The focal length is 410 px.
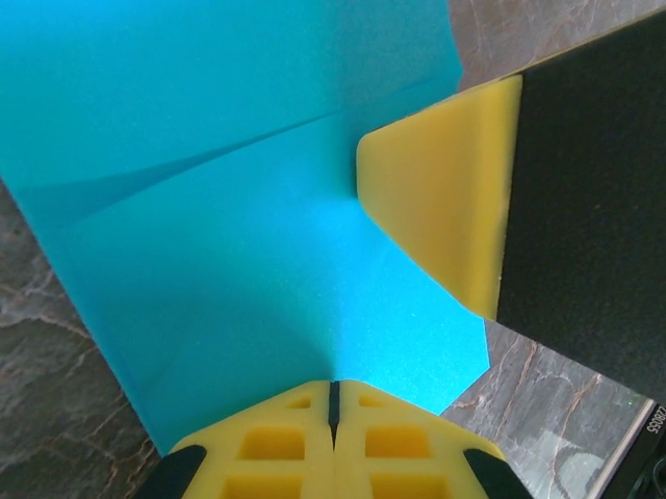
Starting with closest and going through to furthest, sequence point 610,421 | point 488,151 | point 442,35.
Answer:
1. point 488,151
2. point 442,35
3. point 610,421

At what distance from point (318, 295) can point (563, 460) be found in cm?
18.2

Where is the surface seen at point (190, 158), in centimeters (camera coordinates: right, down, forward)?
(-2.2, -1.5, 6.7)

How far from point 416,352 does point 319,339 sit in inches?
1.37

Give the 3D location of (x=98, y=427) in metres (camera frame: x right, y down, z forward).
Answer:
(-0.038, 0.029, 0.067)

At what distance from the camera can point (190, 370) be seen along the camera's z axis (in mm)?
74

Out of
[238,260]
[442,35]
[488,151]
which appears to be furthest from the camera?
[442,35]

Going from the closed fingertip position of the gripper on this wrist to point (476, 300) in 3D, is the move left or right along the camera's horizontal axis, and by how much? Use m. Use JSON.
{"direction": "right", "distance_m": 0.022}

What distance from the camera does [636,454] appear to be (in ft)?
0.88

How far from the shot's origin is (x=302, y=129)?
0.08 m

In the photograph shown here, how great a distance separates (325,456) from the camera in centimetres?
6.1

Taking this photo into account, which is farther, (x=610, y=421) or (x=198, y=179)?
(x=610, y=421)

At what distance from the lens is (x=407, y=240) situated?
0.07 meters

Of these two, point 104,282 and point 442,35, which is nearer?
point 104,282

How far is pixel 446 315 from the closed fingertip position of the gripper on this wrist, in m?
0.04

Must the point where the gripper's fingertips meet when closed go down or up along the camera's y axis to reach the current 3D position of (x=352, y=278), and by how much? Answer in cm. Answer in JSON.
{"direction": "up", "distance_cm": 2.8}

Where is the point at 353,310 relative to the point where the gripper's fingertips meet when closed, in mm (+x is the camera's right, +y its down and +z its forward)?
(5, -21, 1)

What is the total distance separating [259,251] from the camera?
0.08 metres

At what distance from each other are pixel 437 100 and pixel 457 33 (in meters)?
0.02

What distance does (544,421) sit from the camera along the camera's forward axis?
173 millimetres

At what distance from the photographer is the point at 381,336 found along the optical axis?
0.10 meters

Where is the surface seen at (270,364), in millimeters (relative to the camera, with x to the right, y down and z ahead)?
(-12, 23, 84)

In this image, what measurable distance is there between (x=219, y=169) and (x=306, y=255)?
0.082ft

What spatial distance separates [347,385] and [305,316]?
0.02 meters

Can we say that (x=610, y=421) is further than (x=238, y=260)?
Yes

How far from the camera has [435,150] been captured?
62mm
